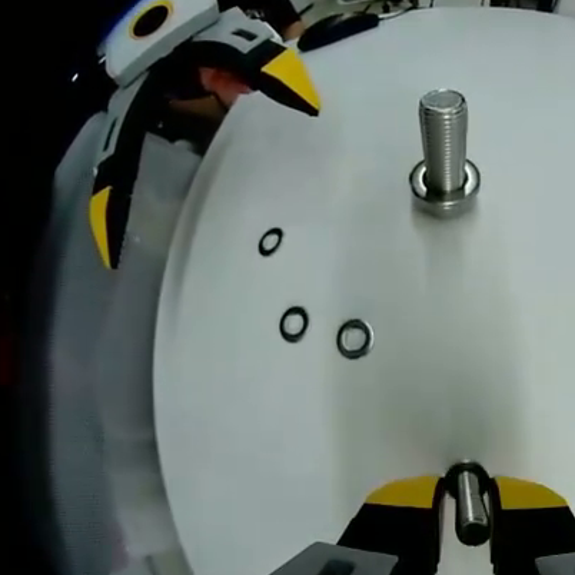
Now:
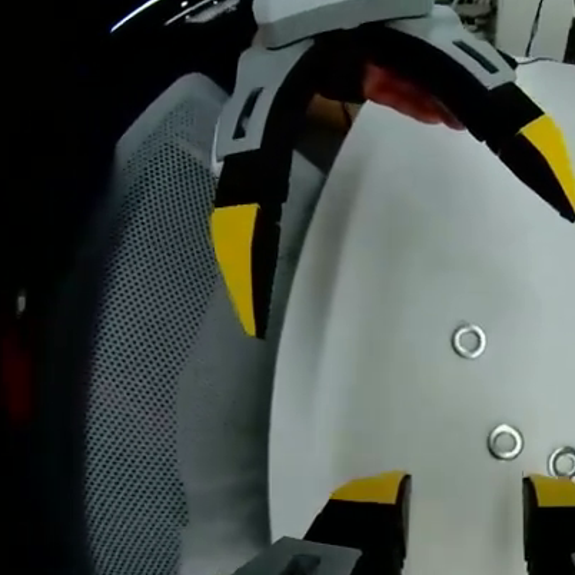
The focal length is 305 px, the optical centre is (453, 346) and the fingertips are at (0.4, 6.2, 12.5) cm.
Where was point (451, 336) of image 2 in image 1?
[260, 242]
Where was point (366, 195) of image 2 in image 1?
[228, 160]
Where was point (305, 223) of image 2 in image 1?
[182, 200]
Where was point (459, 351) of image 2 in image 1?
[265, 251]
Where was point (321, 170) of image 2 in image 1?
[198, 155]
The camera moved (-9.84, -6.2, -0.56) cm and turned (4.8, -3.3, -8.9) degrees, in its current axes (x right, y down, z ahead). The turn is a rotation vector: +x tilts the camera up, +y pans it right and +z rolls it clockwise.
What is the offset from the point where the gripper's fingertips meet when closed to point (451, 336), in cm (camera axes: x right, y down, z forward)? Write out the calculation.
Match in image 1: (260, 242)
Lens distortion: too large to triangulate
Depth: about 17.2 cm
Right of the camera = (x - centre x) * depth / focal length = (451 - 453) * 17.2 / 305 = -0.1 cm
Down from the camera = (y - centre y) * depth / focal length = (336 - 346) * 17.2 / 305 = -0.6 cm
From the fingertips = (right, down, depth) - fingertips = (-0.1, -0.6, 17.2) - (0.4, 6.2, 12.5) = (-0.5, -6.8, 4.7) cm
Would the fingertips close on that exact spot? no
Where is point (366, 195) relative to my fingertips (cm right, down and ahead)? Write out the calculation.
Match in image 1: (228, 160)
Lens distortion: too large to triangulate
Depth: about 20.3 cm
Right of the camera: about -6.5 cm
Down from the camera: about -11.4 cm
From the fingertips = (right, down, depth) - fingertips = (-6.5, -11.4, 20.3) - (0.4, 6.2, 12.5) = (-6.9, -17.6, 7.8) cm
Would the fingertips close on that exact spot? no
